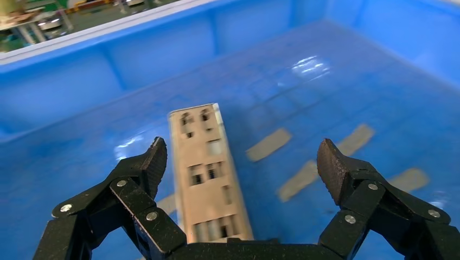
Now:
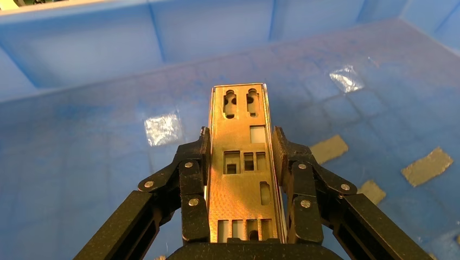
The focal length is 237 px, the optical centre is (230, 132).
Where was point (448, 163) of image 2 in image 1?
[370, 135]
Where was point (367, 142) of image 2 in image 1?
[306, 129]
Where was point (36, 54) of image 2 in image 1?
[2, 104]
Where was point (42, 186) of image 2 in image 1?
[27, 219]
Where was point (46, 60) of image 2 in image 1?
[13, 107]
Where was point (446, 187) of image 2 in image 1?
[369, 154]
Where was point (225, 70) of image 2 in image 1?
[180, 88]
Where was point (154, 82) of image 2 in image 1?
[118, 109]
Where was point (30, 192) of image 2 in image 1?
[16, 227]
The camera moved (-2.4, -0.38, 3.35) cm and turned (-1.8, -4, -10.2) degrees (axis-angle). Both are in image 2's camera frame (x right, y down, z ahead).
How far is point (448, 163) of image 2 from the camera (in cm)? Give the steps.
Match in image 1: (370, 135)
Lens distortion: small
Corrected for the turn = (370, 135) rotated by (1.8, 4, 10.2) degrees = (391, 155)
Shift in x = 391 - 448 = -57 px
Pixels from centre = 391 - 230 = 161 px
Depth = (focal length * move right - pixels from centre * move ahead) / shift = (237 * (-2.4) - 161 * 3.35) / (-57) = (-568.8 - 539.35) / (-57) = -1108.15 / (-57) = 19.4 cm
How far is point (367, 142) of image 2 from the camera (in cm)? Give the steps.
Match in image 1: (306, 129)
Lens distortion: small
Corrected for the turn = (306, 129) rotated by (1.8, 4, 10.2) degrees = (325, 137)
Shift in x = 325 - 367 = -42 px
Pixels from centre = 325 - 230 = 95 px
Depth = (focal length * move right - pixels from centre * move ahead) / shift = (237 * (-2.4) - 95 * 3.35) / (-42) = (-568.8 - 318.25) / (-42) = -887.05 / (-42) = 21.1 cm
